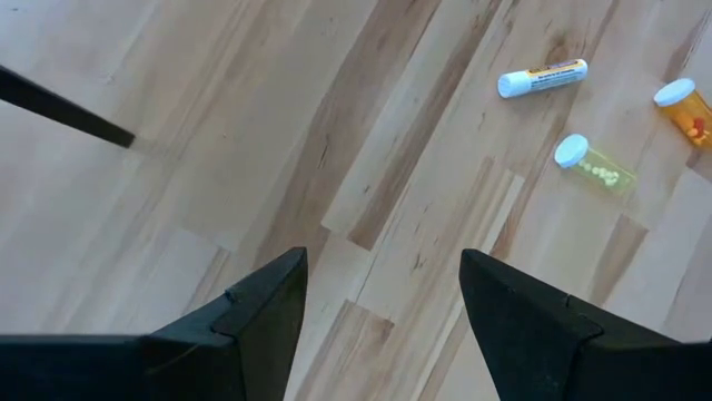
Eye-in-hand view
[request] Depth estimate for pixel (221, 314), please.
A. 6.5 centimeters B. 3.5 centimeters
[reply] A
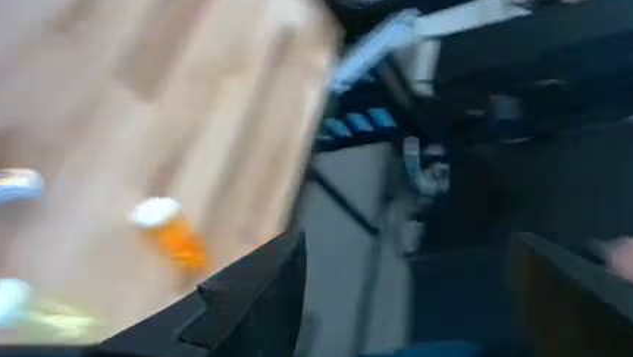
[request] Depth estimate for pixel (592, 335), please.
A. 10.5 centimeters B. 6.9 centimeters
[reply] B
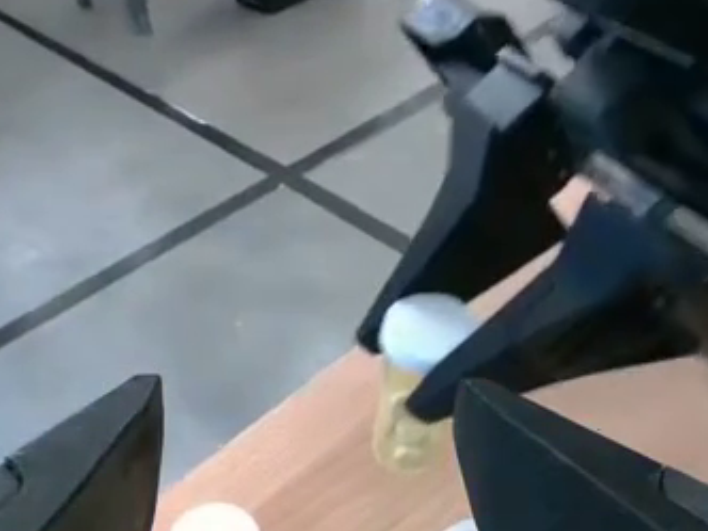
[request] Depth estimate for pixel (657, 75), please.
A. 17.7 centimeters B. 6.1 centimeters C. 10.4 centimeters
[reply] A
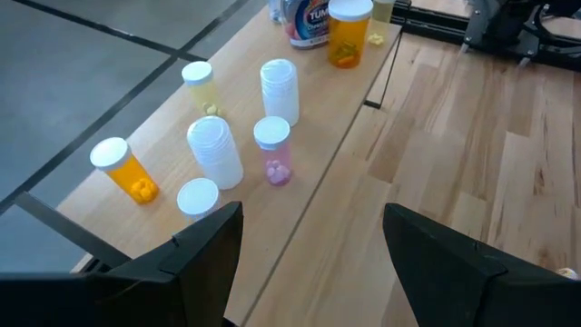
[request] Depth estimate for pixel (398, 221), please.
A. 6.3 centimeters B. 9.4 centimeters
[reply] B
